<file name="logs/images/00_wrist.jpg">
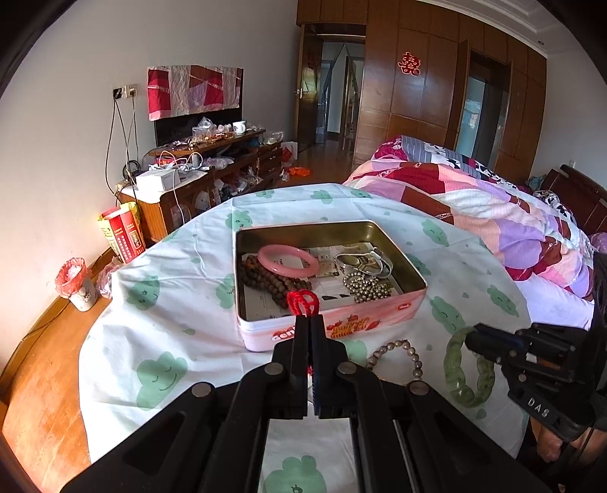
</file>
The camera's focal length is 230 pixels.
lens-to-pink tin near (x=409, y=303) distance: 8.8 inches
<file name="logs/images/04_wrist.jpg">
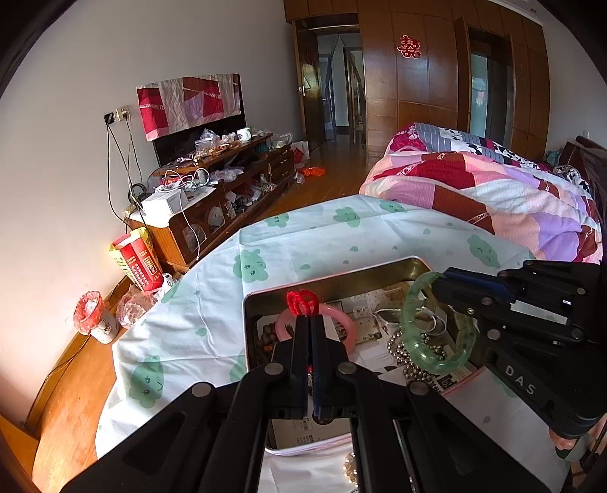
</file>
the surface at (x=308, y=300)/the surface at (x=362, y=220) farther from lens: The surface at (x=362, y=220)
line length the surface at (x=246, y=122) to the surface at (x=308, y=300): 85.3 inches
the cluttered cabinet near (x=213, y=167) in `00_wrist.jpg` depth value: 49.0 inches
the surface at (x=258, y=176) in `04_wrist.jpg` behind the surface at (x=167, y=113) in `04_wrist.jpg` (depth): 27.1 inches
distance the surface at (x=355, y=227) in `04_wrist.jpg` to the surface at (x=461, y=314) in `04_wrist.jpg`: 9.7 inches
